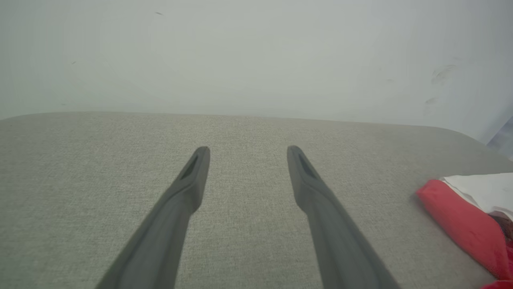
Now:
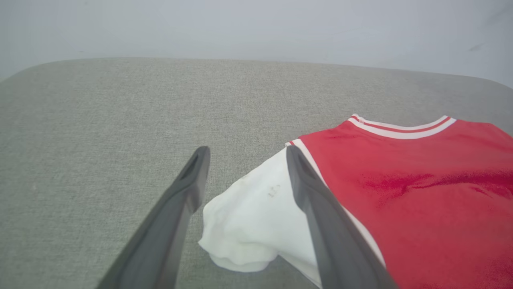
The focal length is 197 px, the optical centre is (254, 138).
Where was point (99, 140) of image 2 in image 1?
[52, 193]
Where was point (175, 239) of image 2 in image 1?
on the gripper
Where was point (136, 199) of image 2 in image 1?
[74, 257]
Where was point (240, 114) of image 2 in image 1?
hidden
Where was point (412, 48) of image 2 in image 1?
[372, 103]
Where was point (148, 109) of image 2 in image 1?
[109, 162]
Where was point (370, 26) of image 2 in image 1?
[332, 85]
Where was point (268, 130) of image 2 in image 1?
[224, 183]
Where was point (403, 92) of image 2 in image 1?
[360, 144]
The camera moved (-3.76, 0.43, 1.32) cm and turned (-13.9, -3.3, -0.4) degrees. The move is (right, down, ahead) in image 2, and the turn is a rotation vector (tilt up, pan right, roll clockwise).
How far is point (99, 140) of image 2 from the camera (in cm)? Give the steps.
Match in image 1: (52, 193)
Lens distortion: too large to triangulate
Estimated depth ≈ 20.2 cm
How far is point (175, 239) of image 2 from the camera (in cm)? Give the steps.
Match in image 1: it moves with the camera, so can't triangulate
Estimated depth ≈ 6.2 cm
